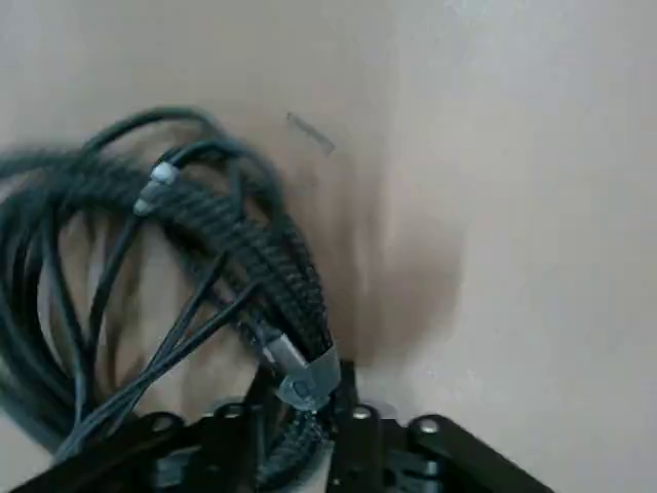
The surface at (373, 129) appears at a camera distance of 13.8 cm.
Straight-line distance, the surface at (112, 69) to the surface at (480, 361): 17.3 cm.
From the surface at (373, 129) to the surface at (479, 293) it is 7.0 cm.
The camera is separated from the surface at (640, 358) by 14.4 cm.
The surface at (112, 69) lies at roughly 14.2 cm from the camera.
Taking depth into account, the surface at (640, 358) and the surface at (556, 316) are 3.4 cm apart.
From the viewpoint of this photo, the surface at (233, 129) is 14.3 cm away.
